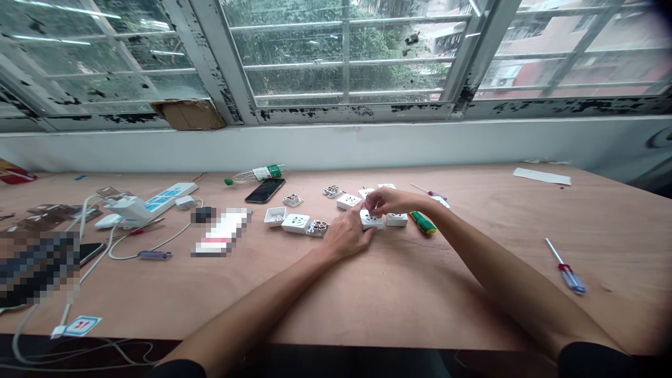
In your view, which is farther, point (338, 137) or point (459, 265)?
point (338, 137)

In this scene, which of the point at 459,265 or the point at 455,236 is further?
the point at 459,265

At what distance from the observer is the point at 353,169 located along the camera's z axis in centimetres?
70.6

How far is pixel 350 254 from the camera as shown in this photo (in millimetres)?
321

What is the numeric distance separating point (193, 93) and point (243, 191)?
51.3 centimetres

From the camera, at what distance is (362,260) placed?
1.059 feet

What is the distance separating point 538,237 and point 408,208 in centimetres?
31.9

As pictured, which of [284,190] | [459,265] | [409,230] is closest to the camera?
[459,265]

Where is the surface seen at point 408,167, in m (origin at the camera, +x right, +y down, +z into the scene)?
(0.311, -0.128, 0.707)

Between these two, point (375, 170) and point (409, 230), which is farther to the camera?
point (375, 170)

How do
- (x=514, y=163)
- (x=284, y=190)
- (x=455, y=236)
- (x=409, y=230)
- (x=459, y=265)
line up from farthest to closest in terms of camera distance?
(x=514, y=163), (x=284, y=190), (x=409, y=230), (x=459, y=265), (x=455, y=236)

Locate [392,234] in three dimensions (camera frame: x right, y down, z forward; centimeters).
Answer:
(13.0, 13.6, 37.9)

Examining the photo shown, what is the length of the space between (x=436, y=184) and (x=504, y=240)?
9.96 inches

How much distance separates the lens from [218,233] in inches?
15.33

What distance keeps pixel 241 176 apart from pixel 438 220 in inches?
24.39

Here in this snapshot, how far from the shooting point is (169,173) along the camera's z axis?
762mm

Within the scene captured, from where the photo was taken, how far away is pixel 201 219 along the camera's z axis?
45.6 centimetres

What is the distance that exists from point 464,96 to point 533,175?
1.433 feet

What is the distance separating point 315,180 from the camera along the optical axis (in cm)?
61.8

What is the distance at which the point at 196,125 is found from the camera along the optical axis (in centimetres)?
58.5

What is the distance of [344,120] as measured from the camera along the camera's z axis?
24.69 inches

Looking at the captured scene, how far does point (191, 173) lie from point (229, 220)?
0.546 meters

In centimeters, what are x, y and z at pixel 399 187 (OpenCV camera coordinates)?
(21.1, -0.8, 54.4)
